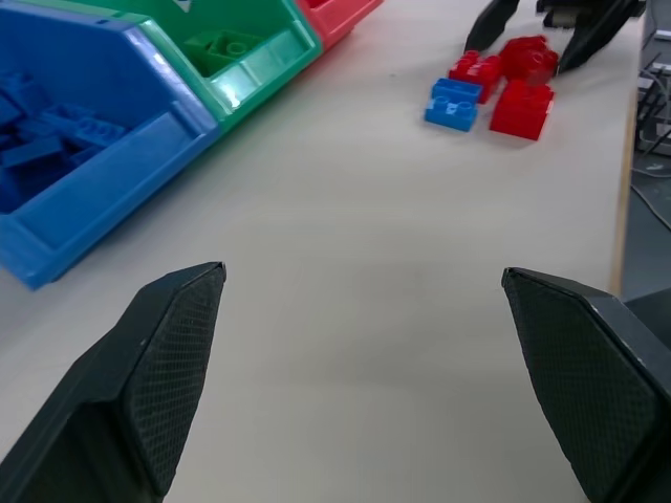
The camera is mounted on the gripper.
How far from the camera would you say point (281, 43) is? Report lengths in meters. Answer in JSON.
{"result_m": 0.265}
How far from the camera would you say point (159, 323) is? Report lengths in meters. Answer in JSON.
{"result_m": 0.067}
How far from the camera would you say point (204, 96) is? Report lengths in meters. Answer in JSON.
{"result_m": 0.218}
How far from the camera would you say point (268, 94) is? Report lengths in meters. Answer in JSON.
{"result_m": 0.252}
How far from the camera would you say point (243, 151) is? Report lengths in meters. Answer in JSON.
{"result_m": 0.269}
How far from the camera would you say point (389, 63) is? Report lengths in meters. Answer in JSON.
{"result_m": 0.337}
